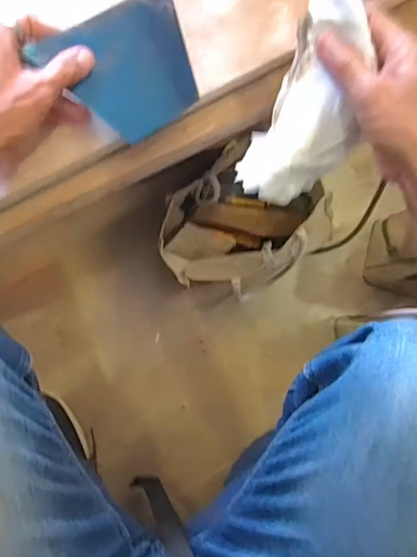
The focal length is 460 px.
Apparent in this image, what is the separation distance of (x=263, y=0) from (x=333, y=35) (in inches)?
4.65

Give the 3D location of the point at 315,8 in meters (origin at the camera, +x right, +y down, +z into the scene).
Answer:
(0.079, -0.203, 0.344)

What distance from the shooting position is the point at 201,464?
0.67 metres

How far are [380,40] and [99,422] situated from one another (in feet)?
1.82

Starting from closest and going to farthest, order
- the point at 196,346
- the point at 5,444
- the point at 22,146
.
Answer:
1. the point at 5,444
2. the point at 22,146
3. the point at 196,346

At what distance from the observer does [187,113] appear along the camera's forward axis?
1.308 ft

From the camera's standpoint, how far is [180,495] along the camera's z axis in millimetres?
651

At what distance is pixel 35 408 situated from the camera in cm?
33.1

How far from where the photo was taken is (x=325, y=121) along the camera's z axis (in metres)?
0.37

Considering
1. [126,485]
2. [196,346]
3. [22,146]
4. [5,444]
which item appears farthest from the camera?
[196,346]

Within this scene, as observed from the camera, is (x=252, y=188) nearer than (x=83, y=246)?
Yes

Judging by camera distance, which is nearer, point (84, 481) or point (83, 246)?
point (84, 481)

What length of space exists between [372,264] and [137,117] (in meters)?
0.49

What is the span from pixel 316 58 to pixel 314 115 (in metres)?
0.04

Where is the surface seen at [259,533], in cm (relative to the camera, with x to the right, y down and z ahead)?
(3.8, 19.5, 36.8)

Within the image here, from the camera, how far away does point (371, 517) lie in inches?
11.46

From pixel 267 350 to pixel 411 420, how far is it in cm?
43.9

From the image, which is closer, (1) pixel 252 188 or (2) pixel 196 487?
(1) pixel 252 188

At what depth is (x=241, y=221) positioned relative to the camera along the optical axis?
63.0cm

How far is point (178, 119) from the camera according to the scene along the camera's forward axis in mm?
396

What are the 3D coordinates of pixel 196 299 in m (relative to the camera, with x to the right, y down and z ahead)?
(-0.020, 0.031, 0.691)

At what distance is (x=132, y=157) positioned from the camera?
39.9 centimetres

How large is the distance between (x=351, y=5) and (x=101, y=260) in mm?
457
